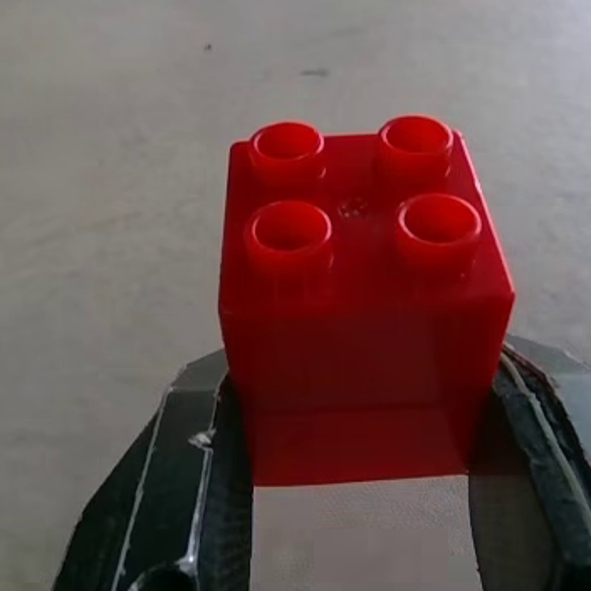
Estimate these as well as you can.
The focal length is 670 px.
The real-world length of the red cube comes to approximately 48 millimetres.
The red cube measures 32 millimetres across.
